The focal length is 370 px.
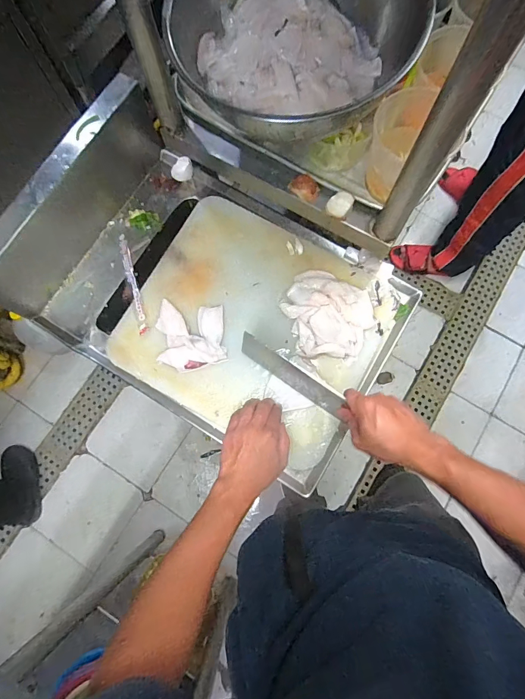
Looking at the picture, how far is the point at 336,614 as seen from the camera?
0.346 meters

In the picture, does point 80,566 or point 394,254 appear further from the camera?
point 394,254

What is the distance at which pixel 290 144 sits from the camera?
1.714ft

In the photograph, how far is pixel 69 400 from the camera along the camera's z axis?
4.469ft

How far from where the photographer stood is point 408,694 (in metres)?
0.242

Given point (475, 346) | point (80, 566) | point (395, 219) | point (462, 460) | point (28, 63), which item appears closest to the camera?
point (462, 460)

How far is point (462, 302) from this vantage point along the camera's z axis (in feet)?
4.672

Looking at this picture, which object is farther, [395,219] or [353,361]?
[353,361]

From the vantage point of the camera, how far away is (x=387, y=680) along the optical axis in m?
0.257

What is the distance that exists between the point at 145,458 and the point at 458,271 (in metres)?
1.311

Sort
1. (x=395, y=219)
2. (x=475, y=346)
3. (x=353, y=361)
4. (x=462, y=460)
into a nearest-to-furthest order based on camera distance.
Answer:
1. (x=462, y=460)
2. (x=395, y=219)
3. (x=353, y=361)
4. (x=475, y=346)

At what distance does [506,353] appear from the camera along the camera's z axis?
1372 millimetres

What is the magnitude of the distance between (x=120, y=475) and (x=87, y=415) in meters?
0.249

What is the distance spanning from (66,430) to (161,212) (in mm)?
1007

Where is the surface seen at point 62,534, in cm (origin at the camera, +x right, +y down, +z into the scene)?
(-67.1, 62.3, 124.3)

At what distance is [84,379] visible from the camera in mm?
1367

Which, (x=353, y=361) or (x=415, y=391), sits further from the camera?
(x=415, y=391)

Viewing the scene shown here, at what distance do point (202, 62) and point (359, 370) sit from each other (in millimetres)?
493

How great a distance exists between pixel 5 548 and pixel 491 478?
1.537 metres

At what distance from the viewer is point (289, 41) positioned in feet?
1.547

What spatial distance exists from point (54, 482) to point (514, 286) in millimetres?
1846

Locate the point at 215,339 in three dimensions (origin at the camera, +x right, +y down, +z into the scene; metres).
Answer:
(-0.078, -0.017, 0.606)

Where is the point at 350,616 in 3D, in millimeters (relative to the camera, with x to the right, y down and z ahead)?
(80, 243, 336)
